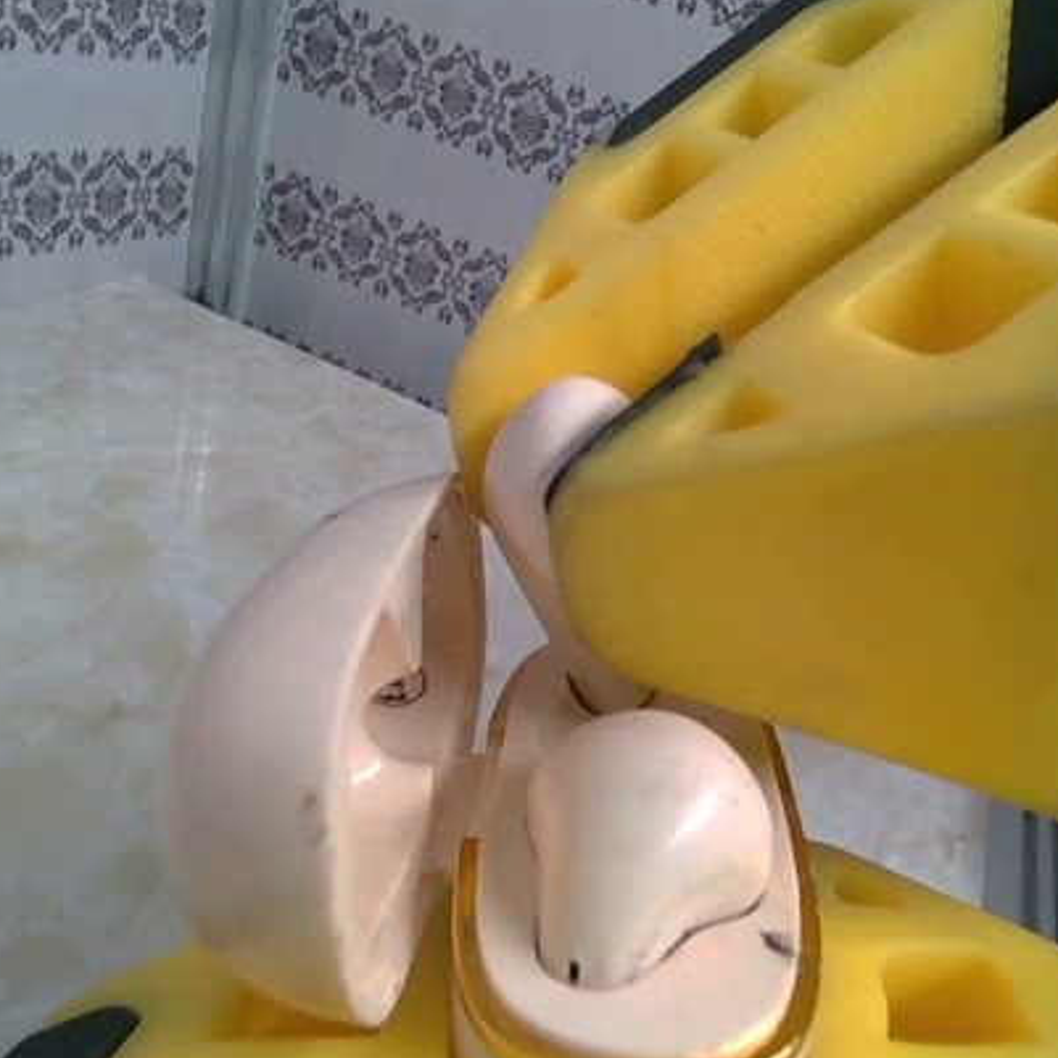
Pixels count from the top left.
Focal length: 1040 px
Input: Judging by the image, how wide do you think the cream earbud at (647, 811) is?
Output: 1.4 cm.
